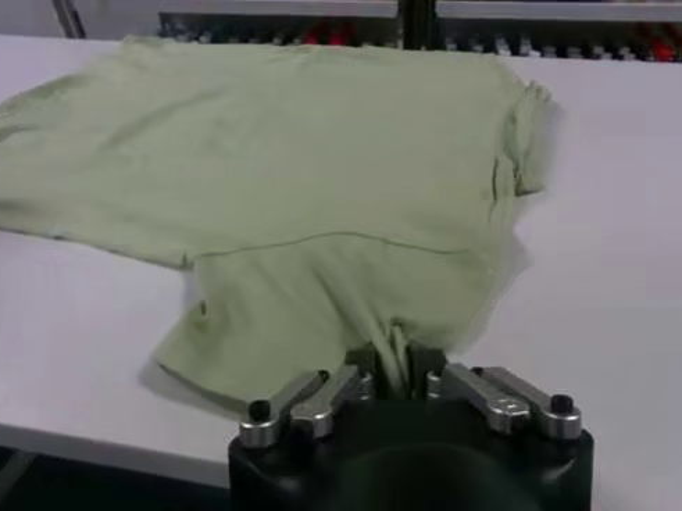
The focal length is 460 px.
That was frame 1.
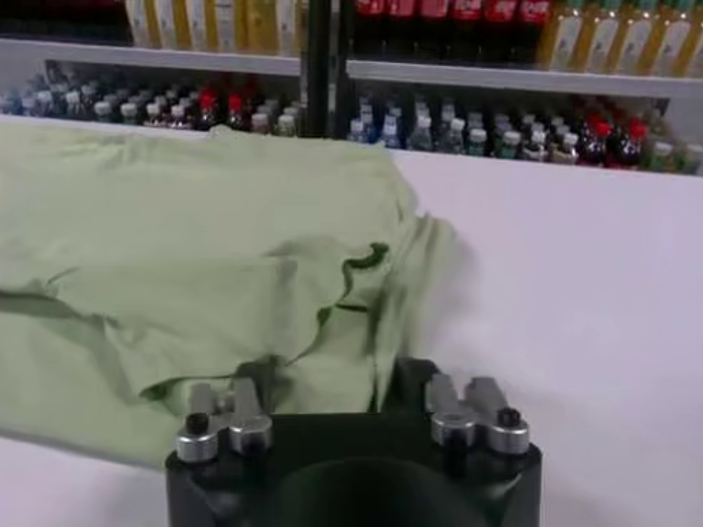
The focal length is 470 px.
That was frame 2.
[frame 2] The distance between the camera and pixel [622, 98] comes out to 1318 mm.
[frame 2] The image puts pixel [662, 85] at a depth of 1046 mm.
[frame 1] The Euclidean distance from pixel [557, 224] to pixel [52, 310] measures 383 mm.
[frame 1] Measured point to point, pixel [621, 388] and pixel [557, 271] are 96 mm apart.
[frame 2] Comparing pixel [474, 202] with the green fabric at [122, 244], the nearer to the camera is the green fabric at [122, 244].
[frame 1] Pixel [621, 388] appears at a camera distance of 249 mm.
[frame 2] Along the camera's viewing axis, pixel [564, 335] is 280 mm out.
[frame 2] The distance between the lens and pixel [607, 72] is 1075 mm.
